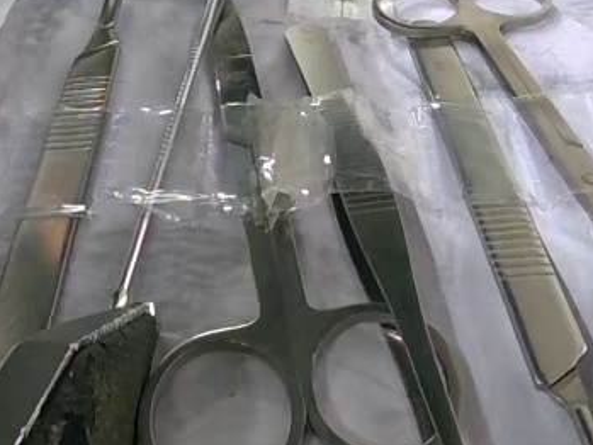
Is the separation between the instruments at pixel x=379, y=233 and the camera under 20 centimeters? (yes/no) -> yes
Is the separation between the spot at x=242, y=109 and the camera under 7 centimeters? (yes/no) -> no
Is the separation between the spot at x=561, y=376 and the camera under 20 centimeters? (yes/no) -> yes
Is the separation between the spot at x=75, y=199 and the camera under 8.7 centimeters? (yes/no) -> no
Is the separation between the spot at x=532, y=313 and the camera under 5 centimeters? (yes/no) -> no
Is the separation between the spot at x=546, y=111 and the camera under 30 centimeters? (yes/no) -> yes
